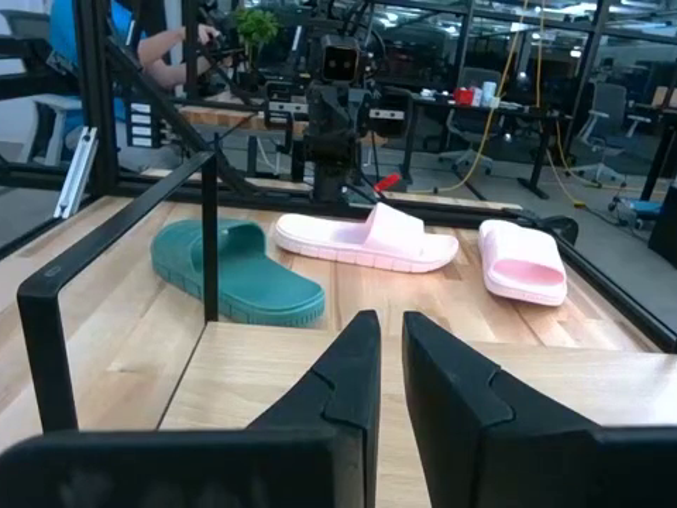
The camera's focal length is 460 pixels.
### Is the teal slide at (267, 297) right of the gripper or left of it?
Left.

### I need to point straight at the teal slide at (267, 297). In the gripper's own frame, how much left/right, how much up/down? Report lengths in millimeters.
98 mm to the left; 144 mm down.

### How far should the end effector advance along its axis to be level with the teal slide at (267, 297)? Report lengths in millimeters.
Approx. 308 mm.

